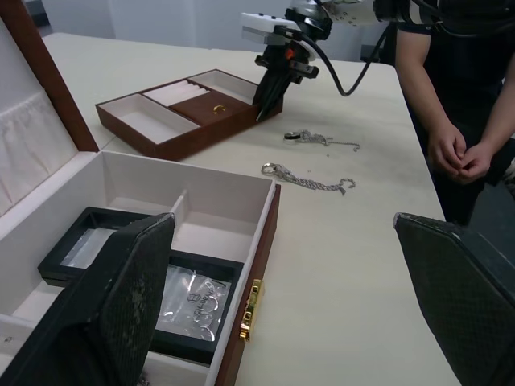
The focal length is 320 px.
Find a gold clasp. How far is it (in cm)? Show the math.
Position in the image: (258, 285)
Edges: (243, 340), (260, 280)
Apparent size = √((260 − 243)² + (340 − 280)²) = 62 px
Real size ≈ 3.6 cm
Depth = focal length × real size / apparent size = 320 × 3.6 / 62 = 18.6 cm
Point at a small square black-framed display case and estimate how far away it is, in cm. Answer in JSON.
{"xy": [58, 273], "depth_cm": 22.5}
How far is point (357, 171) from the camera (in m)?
0.369
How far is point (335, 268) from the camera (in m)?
0.261
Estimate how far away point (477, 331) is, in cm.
6.5
